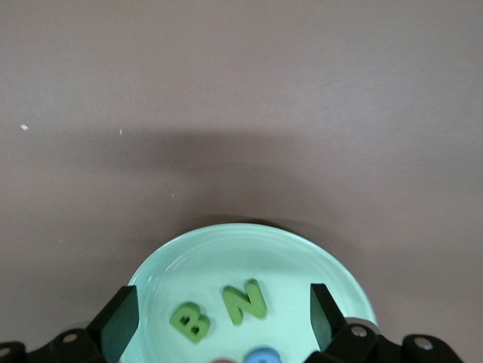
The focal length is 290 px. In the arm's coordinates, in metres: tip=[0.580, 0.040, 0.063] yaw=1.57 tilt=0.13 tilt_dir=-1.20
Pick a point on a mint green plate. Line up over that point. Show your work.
Mint green plate: at (208, 259)
Going straight down, the gripper lands at: (238, 246)
Error right in the image ≈ -0.024 m
Error up in the image ≈ -0.011 m
Image right, in the arm's axes = (cos(yaw), sin(yaw)) = (cos(1.57), sin(1.57)) = (0.001, 1.000)
Image up, in the arm's axes = (-sin(yaw), cos(yaw)) = (-1.000, 0.001)
Move = error right × image right + error up × image up = -0.024 × (0.001, 1.000) + (-0.011) × (-1.000, 0.001) = (0.011, -0.024) m
Target = tip + move = (0.580, 0.040) + (0.011, -0.024) = (0.591, 0.016) m
Length of the move = √(0.011² + (-0.024)²) = 0.026 m
Already lined up (within 0.02 m)? 0.026 ≥ 0.02, so no
